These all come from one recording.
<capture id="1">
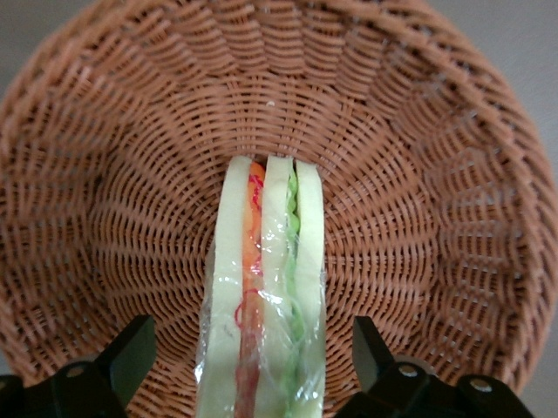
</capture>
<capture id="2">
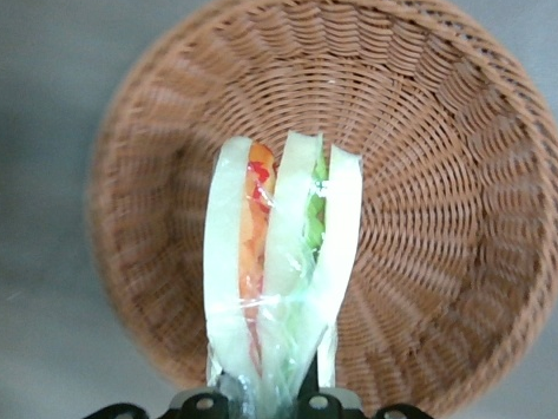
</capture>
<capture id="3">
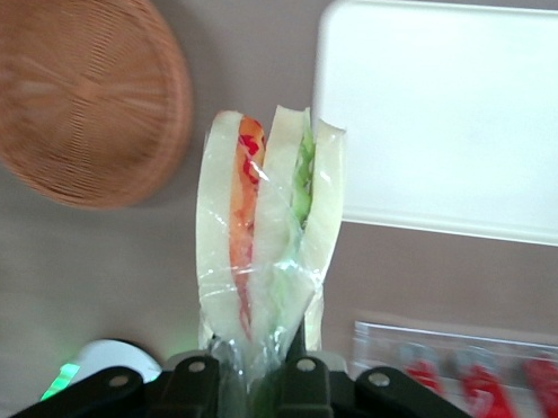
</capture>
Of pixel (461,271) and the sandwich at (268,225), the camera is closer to the sandwich at (268,225).
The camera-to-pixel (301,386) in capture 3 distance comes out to 10.8 cm.
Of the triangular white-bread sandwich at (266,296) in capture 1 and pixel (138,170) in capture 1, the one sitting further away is pixel (138,170) in capture 1.
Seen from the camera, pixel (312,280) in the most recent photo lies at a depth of 13.5 cm.
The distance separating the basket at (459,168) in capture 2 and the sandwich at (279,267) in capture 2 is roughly 20.0 cm.
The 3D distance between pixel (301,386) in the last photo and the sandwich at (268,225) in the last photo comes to 5.0 cm.
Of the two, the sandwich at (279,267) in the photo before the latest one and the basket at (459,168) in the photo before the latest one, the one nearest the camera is the sandwich.
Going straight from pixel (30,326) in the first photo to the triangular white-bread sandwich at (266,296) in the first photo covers 15.1 cm.
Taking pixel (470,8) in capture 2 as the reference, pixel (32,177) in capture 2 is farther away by 7.4 cm.
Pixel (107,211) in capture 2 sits 30.0 cm from the camera.
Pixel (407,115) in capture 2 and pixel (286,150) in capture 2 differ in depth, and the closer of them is pixel (286,150) in capture 2.
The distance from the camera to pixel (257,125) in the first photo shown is 19.3 cm.
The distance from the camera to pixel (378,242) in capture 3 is 57.5 cm.
